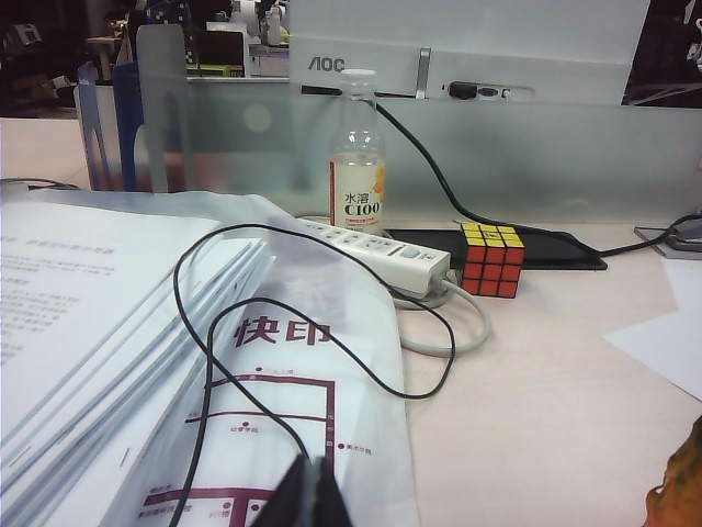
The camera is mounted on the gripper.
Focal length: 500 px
### Camera-to-pixel (357, 304) range in mm?
about 425 mm

### Along the viewing direction, how far away is pixel (674, 473) in mm?
about 220 mm

### Looking at this photo, what's the depth of pixel (292, 370) in mm?
about 347 mm

### Next, the distance between pixel (357, 304) and pixel (672, 124). In mm, please.
about 535 mm

### What distance is there between pixel (669, 79) and pixel (674, 473) in mm?
about 2494 mm

### Is pixel (669, 111) further back in the scene than pixel (342, 450)?
yep

